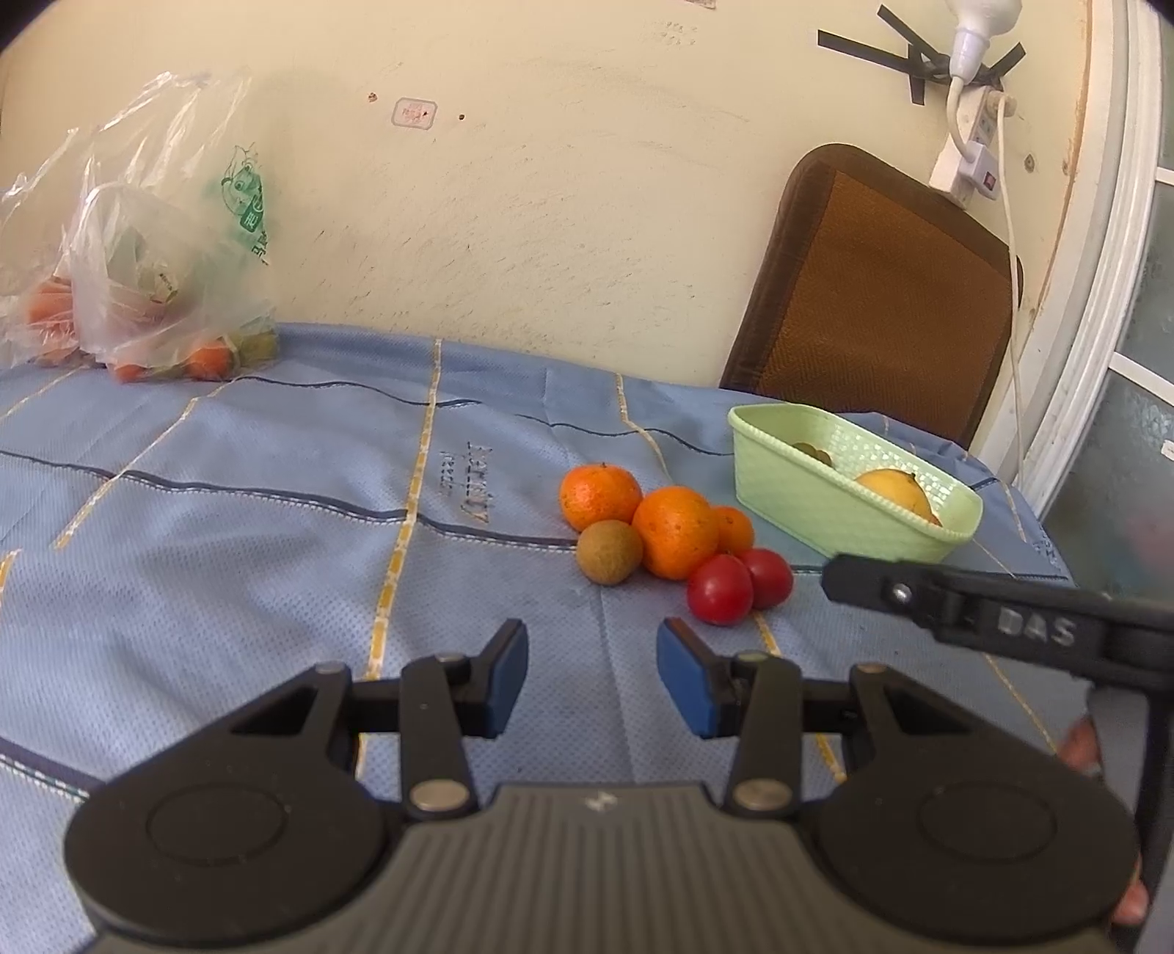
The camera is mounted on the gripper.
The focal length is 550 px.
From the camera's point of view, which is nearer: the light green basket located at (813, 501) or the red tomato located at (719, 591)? Pretty sure it's the red tomato.
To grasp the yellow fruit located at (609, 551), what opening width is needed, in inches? Best guess: 1.1 in.
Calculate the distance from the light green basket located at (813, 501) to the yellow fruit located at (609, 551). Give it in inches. 5.7 in or so.
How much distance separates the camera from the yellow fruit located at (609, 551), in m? Depth: 0.225 m.
